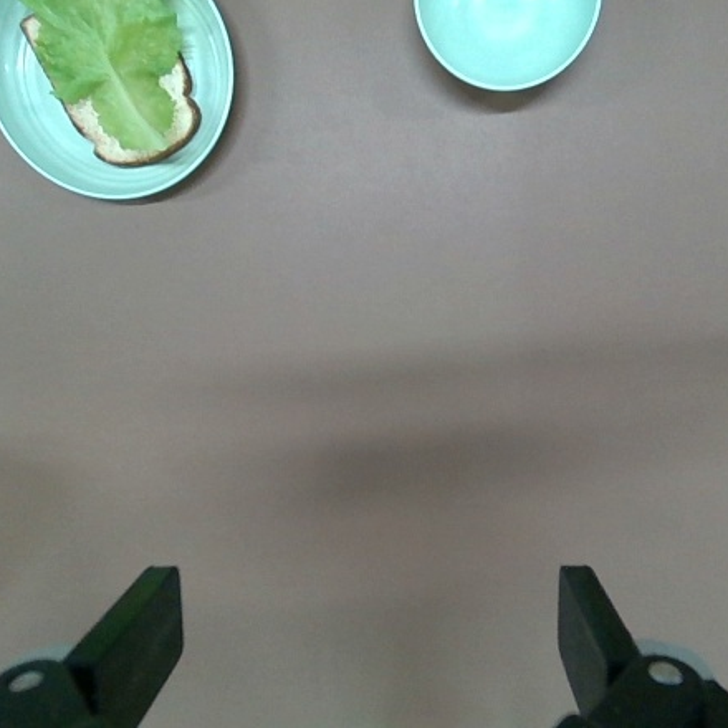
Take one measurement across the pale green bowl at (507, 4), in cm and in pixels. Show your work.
True span: about 13.4 cm
Edge pixels: (416, 13), (599, 13)
Span in the image = 599 - 416 = 183 px
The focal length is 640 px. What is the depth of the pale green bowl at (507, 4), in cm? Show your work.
Depth = focal length * true span / span in the image = 640 * 13.4 / 183 = 46.9 cm
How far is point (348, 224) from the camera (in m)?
0.537
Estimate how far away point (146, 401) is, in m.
0.568
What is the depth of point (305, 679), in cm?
61.7
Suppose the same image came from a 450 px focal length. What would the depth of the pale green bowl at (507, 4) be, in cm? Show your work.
Depth = focal length * true span / span in the image = 450 * 13.4 / 183 = 33.0 cm
